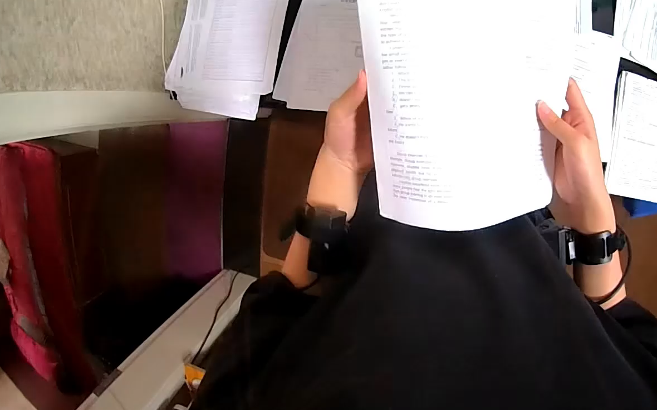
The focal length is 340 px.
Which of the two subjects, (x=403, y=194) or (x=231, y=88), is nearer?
(x=403, y=194)

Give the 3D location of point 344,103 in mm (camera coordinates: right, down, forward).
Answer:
(12, -91, 301)

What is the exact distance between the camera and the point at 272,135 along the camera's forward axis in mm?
1530

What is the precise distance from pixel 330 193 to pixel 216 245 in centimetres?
148.7

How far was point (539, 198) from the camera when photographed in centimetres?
30.9

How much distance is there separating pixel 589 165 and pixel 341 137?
9.77 inches

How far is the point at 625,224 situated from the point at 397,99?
5.341ft

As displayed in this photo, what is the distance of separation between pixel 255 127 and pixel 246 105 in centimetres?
87.3

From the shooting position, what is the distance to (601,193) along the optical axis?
0.847ft

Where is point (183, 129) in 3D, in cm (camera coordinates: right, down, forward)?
(-77.7, -38.2, 165.5)

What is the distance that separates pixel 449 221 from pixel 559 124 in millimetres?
145

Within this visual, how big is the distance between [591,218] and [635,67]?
58.2 centimetres

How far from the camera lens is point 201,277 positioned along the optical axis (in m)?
1.760

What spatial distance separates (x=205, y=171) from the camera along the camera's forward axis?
5.412 feet

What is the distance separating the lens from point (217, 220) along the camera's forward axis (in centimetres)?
168.1

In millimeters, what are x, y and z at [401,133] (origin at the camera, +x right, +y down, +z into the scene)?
(59, -59, 272)

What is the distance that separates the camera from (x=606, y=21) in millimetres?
491

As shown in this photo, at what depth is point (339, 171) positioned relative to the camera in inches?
14.32

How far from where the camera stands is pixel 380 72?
10.12 inches
